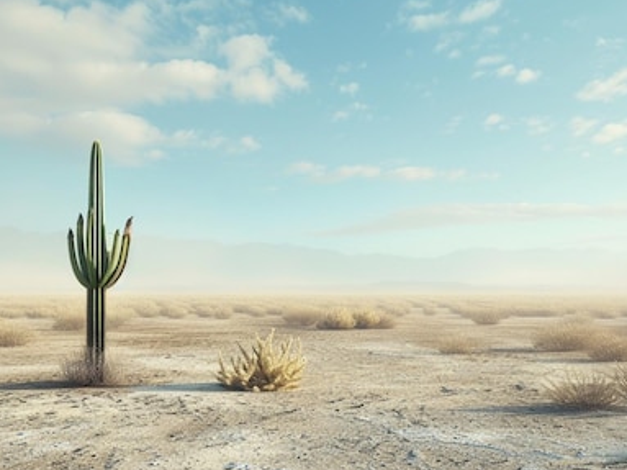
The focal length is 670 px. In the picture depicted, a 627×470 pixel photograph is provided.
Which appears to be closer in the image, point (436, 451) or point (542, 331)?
point (436, 451)

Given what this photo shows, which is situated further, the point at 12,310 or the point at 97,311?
the point at 12,310

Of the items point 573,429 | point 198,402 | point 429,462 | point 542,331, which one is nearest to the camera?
point 429,462

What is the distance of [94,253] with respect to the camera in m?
11.8

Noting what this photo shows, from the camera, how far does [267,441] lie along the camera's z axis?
733cm

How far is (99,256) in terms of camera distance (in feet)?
38.7

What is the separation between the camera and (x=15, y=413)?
8821mm

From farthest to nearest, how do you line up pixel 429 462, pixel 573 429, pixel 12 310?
pixel 12 310
pixel 573 429
pixel 429 462

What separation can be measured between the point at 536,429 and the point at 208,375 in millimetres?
6504

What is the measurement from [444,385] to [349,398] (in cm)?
214

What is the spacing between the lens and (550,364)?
14554 millimetres

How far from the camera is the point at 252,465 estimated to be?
639 centimetres

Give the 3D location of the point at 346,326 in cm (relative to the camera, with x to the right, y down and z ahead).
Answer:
(120, 337, 2457)

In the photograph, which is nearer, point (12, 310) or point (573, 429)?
point (573, 429)

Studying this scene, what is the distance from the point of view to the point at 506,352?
1689cm

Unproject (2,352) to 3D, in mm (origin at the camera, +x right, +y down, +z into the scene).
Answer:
(-7689, 2914, 16590)

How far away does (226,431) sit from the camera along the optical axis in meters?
7.81

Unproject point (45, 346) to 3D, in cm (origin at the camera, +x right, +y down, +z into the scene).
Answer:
(-735, 305, 1837)

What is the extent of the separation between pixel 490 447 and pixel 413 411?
6.54ft

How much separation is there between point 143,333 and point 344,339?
288 inches

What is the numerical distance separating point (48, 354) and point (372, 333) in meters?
10.9

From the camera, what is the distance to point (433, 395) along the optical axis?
406 inches

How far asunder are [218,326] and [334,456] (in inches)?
818
